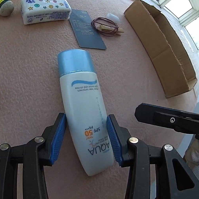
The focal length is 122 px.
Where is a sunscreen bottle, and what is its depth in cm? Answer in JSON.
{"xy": [84, 108], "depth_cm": 11.4}
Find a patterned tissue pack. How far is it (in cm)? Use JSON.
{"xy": [44, 8], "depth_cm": 13.9}
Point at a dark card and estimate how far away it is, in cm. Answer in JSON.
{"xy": [87, 31], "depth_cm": 19.4}
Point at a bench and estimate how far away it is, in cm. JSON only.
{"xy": [23, 60], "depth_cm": 13.1}
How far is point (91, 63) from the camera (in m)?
0.136
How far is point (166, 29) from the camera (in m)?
0.318
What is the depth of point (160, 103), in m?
0.219
